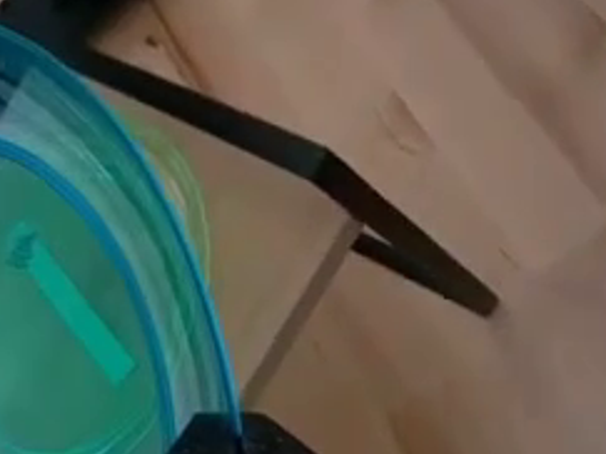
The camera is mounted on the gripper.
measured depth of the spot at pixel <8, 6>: 62.1cm
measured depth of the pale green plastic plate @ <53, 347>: 13.7cm
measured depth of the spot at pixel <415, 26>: 46.8cm
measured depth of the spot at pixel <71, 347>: 13.5cm
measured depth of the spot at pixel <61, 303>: 13.7cm
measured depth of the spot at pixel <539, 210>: 39.8cm
